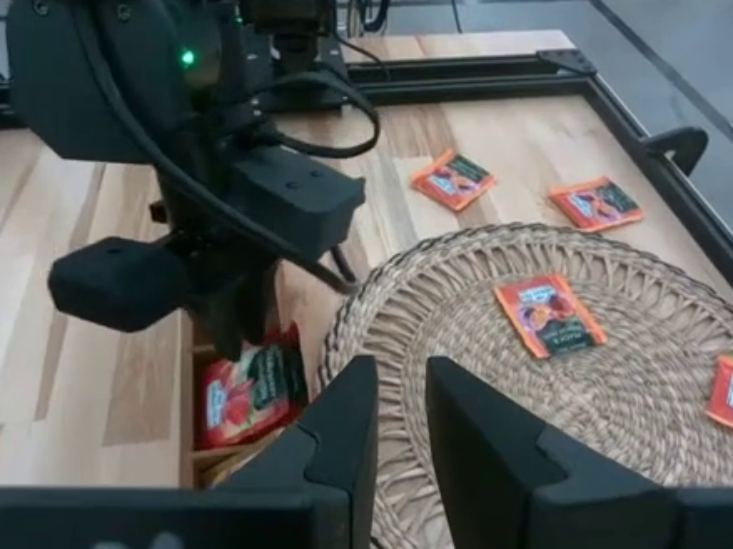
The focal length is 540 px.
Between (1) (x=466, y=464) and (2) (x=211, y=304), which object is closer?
(1) (x=466, y=464)

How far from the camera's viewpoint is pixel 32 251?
0.482 metres

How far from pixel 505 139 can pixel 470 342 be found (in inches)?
11.62

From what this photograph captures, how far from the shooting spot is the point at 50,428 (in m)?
0.375

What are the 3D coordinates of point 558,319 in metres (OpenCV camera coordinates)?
(0.158, 0.037, 0.453)

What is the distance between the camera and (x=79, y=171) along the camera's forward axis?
558 millimetres

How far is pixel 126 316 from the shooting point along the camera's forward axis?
237 mm

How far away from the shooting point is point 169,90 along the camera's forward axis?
189 millimetres

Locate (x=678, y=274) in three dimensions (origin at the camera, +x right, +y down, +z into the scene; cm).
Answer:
(28.4, 0.0, 50.0)

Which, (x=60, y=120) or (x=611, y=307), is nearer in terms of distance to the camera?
(x=60, y=120)

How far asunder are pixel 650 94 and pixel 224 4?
265.8 cm

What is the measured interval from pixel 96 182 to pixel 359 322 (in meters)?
0.319

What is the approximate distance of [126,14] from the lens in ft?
0.586

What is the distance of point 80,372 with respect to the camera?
1.328 ft

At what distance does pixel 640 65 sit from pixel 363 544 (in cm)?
301.8

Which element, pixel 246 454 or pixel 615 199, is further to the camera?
pixel 615 199

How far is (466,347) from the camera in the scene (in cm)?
43.6

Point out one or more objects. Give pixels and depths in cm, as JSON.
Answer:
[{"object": "red tea sachet", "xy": [251, 396], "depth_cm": 33.5}]
